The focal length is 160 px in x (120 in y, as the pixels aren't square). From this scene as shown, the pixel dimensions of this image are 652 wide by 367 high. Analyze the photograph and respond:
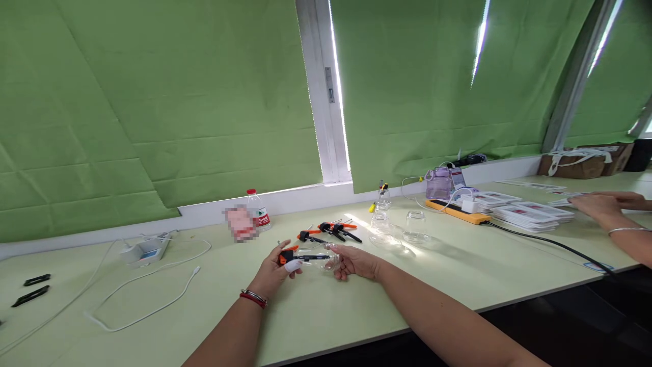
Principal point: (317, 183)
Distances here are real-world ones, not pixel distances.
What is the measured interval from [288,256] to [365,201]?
614mm

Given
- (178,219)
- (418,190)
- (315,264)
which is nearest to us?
(315,264)

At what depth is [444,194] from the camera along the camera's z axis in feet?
2.573

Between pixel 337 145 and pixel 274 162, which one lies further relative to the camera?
pixel 337 145

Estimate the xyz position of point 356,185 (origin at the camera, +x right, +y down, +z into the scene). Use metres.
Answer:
(0.199, 0.012, 0.825)

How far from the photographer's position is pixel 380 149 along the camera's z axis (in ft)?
2.604

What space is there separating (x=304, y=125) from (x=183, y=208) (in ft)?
2.384

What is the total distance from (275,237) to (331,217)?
0.847 feet

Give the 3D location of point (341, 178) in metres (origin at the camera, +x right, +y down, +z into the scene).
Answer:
(0.133, -0.036, 0.885)

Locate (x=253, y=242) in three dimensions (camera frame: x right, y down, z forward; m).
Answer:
(-0.231, 0.285, 0.591)

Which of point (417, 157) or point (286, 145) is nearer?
point (286, 145)

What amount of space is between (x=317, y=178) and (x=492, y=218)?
66.6cm

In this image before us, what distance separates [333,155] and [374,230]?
0.501m

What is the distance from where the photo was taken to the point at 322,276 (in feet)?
1.256

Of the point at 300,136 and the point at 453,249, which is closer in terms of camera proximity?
the point at 453,249

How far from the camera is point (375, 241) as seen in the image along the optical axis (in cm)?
50.3

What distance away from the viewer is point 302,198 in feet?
2.661

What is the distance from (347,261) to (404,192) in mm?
677

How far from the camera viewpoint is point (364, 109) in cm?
70.3

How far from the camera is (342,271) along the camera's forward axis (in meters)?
0.386

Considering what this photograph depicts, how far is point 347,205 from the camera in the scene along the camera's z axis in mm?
868

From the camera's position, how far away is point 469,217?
0.551 metres

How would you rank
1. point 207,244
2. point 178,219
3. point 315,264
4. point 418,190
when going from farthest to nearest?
point 418,190 → point 178,219 → point 207,244 → point 315,264
